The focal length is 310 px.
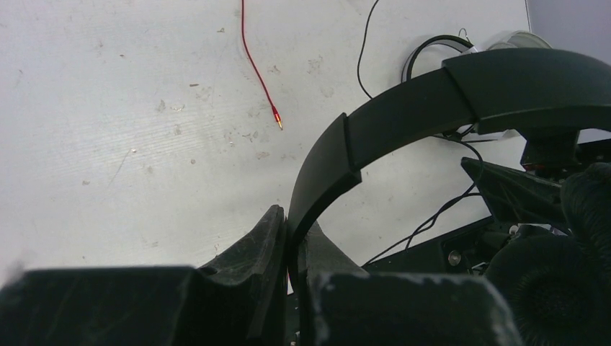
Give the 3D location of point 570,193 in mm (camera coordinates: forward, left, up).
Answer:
(115, -99, -6)

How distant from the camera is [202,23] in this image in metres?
0.45

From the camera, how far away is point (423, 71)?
0.58 metres

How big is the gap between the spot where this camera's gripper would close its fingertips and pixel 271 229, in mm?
43

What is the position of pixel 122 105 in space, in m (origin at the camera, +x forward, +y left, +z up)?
(0.418, 0.246, 0.096)

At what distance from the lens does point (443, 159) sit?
0.60 meters

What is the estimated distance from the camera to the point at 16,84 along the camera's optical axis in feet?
1.25

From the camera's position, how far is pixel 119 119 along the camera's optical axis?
418 mm

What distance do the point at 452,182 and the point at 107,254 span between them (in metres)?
0.59

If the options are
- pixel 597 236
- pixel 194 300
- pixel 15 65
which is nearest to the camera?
pixel 194 300

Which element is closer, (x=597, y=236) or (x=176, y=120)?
(x=597, y=236)

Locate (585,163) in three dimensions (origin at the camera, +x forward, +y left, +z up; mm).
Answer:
(304, -278, 13)

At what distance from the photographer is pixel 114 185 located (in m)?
0.42

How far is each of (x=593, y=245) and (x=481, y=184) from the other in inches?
8.66

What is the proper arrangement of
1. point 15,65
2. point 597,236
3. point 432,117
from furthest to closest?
point 15,65 → point 597,236 → point 432,117

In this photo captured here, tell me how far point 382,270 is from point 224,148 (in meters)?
0.34

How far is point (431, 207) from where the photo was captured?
59.1 cm

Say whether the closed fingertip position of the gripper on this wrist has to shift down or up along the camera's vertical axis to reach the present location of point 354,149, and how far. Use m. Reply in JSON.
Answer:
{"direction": "up", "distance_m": 0.024}

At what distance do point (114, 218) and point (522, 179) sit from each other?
479 millimetres

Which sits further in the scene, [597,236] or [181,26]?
[181,26]

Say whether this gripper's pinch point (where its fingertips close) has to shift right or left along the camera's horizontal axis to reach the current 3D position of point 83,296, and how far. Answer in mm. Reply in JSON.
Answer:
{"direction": "left", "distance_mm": 18}

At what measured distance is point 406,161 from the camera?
0.57m

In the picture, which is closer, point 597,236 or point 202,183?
point 597,236

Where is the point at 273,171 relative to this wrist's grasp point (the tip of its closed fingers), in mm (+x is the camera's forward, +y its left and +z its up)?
(340, 42, 25)

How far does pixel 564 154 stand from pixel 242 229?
406mm

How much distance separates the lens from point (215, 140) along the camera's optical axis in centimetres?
46.0

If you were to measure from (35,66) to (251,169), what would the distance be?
11.79 inches
